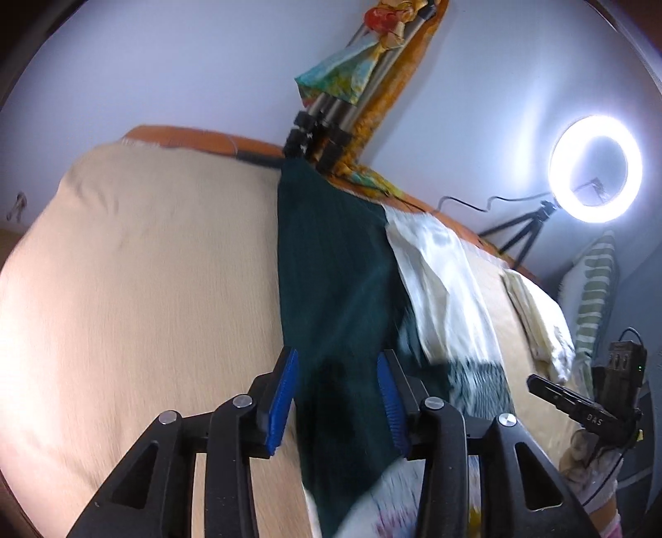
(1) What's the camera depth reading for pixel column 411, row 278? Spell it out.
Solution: Twenty-five centimetres.
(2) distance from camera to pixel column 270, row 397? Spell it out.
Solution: Eight centimetres.
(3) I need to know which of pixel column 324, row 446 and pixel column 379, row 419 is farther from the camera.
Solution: Pixel column 379, row 419.
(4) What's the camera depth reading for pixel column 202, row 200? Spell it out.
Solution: Twenty-one centimetres.
